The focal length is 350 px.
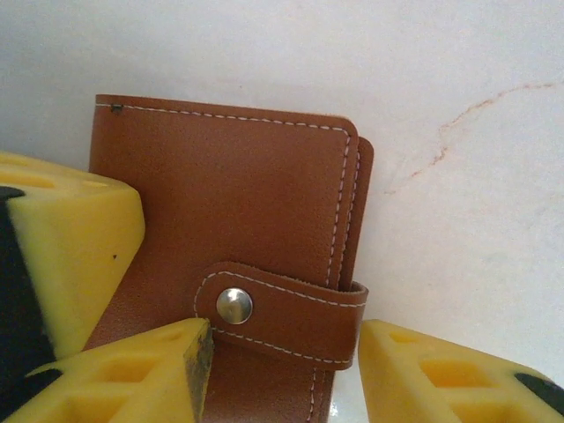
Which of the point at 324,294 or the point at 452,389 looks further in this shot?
the point at 324,294

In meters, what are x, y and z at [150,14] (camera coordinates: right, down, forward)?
(-0.039, -0.059, 0.103)

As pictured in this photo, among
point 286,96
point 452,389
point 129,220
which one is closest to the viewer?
point 452,389

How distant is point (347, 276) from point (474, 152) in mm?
57

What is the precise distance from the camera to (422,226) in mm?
109

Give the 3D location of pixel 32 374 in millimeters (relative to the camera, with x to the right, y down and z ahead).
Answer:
(-45, 29, 62)

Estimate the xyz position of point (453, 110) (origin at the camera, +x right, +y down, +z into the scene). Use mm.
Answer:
(53, -31, 106)

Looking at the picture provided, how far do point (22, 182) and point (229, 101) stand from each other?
0.058 meters

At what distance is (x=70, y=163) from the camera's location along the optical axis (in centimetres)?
10.6

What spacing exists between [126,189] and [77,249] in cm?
2.3

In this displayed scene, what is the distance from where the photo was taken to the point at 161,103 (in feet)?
0.296

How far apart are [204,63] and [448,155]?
8.0cm

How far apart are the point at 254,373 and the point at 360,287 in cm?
3.8

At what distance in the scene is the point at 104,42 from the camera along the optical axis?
10.3 centimetres

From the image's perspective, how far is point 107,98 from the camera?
9.2 cm

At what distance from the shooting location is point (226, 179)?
0.297 ft

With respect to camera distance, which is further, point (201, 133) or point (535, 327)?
point (535, 327)

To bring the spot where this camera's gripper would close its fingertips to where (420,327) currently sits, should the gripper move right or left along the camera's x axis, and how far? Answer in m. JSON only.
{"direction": "right", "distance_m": 0.044}

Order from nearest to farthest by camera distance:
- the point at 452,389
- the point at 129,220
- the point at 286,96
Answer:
the point at 452,389
the point at 129,220
the point at 286,96

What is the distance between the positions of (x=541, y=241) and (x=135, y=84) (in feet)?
0.447

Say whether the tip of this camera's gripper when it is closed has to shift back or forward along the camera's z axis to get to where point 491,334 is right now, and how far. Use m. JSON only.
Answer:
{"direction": "forward", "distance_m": 0.018}

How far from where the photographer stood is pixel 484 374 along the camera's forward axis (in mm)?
64

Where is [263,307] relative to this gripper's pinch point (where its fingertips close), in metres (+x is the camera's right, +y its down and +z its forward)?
(-0.006, -0.009, -0.004)

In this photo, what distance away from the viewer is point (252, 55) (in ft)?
0.341

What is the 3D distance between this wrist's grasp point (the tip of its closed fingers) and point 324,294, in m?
0.017

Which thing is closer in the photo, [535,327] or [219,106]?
[219,106]

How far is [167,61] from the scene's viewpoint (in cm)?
10.4
